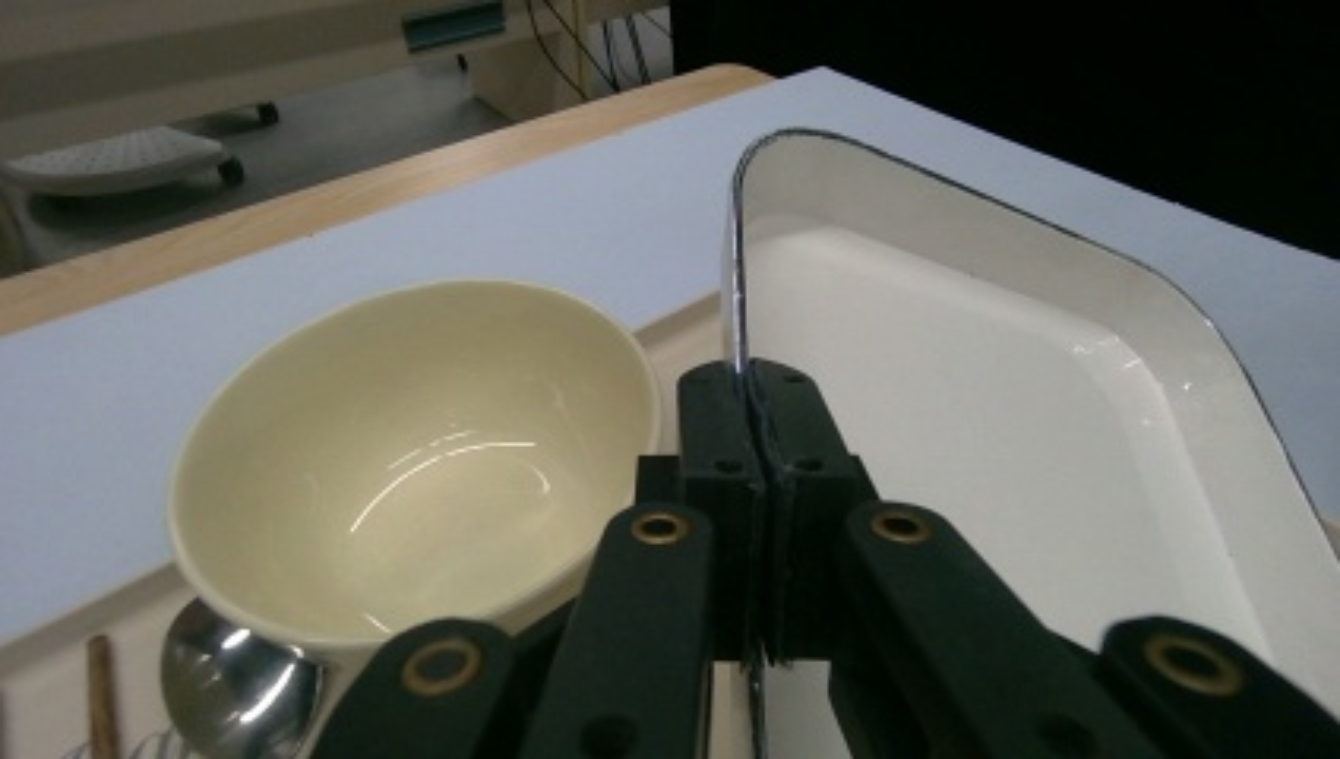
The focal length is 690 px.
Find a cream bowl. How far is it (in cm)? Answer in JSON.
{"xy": [428, 460], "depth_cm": 24.5}
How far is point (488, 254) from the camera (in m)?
0.346
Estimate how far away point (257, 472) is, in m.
0.186
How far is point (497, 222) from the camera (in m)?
0.369
